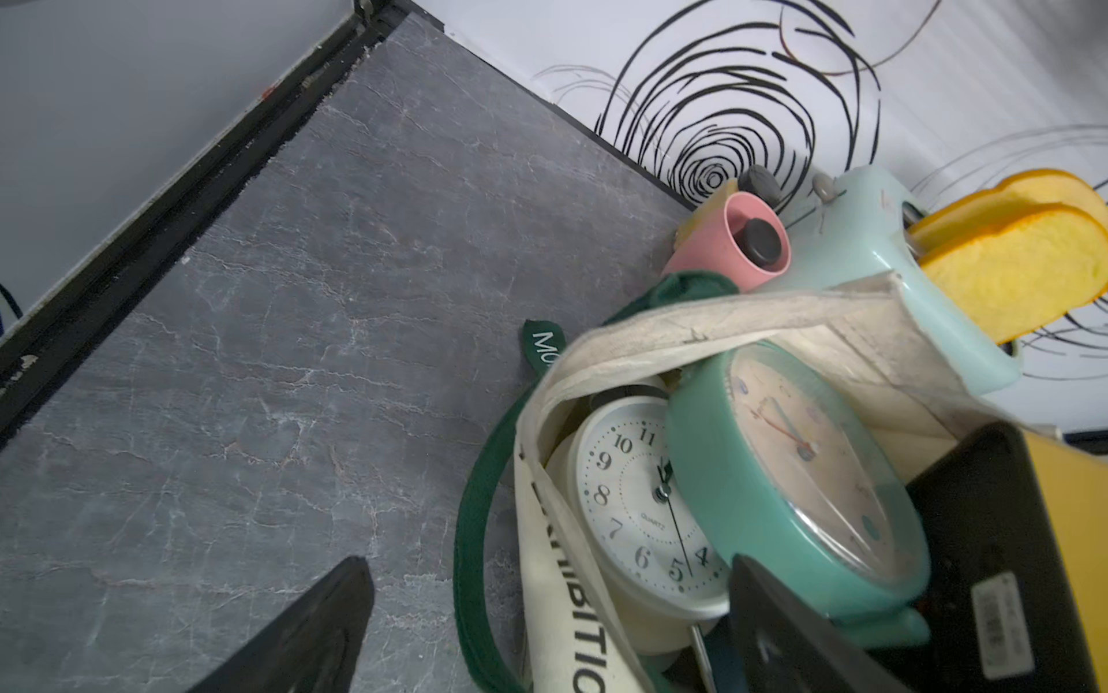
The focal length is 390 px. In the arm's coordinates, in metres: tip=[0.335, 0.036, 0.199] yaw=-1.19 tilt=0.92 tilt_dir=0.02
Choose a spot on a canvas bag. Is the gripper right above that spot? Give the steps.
Canvas bag: pixel (848, 330)
Where the gripper would land: (430, 532)
Error right in the picture ≈ 0.137 m
Error up in the picture ≈ 0.080 m
Picture right, in the arm's axes = (cos(yaw), sin(yaw)) = (cos(-1.19), sin(-1.19)) = (0.372, -0.928)
Picture up, in the arm's axes = (-sin(yaw), cos(yaw)) = (0.928, 0.372)
Move = error right × picture right + error up × picture up = 0.137 × (0.372, -0.928) + 0.080 × (0.928, 0.372) = (0.125, -0.097) m
New position = tip + move = (0.335, 0.036) + (0.125, -0.097) = (0.460, -0.061) m
Length of the move = √(0.125² + (-0.097)²) = 0.158 m
Lined up (within 0.02 m)? 0.158 ≥ 0.02, so no
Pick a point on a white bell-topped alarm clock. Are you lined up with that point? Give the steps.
White bell-topped alarm clock: pixel (609, 468)
Where the gripper would land: (430, 532)
Error right in the picture ≈ 0.057 m
Error up in the picture ≈ 0.030 m
Picture right, in the arm's axes = (cos(yaw), sin(yaw)) = (cos(-1.19), sin(-1.19)) = (0.372, -0.928)
Picture up, in the arm's axes = (-sin(yaw), cos(yaw)) = (0.928, 0.372)
Move = error right × picture right + error up × picture up = 0.057 × (0.372, -0.928) + 0.030 × (0.928, 0.372) = (0.049, -0.042) m
New position = tip + move = (0.335, 0.036) + (0.049, -0.042) = (0.384, -0.006) m
Length of the move = √(0.049² + (-0.042)²) = 0.065 m
Lined up (within 0.02 m)? 0.065 ≥ 0.02, so no
